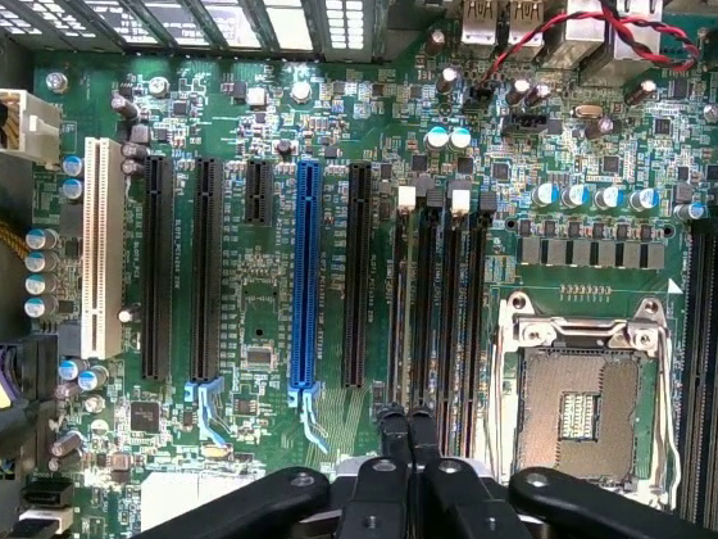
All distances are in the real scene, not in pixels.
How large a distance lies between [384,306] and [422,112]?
81 mm

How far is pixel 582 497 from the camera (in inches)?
3.73

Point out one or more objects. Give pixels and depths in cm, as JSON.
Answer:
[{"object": "green motherboard", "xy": [264, 342], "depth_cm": 20.9}, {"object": "square metal socket", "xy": [586, 406], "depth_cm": 20.7}]

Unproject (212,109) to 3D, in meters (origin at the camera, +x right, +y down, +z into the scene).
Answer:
(-0.060, -0.065, 0.208)

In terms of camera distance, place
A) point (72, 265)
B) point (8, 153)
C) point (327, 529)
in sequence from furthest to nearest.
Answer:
point (72, 265), point (8, 153), point (327, 529)

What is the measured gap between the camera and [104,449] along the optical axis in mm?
210

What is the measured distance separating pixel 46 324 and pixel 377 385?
139 mm

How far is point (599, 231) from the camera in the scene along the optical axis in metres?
0.21

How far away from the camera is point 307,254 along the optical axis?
20.1 centimetres

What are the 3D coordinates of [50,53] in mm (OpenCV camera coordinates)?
(-125, -88, 207)

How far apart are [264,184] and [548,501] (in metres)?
0.15

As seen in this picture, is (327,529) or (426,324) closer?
(327,529)

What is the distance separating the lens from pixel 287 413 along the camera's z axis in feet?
0.69

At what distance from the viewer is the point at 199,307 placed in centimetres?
20.0

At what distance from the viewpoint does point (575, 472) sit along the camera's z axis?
0.21m

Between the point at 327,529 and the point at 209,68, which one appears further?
the point at 209,68

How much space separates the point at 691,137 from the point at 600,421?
0.406 ft

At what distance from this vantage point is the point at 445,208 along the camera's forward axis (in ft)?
0.67
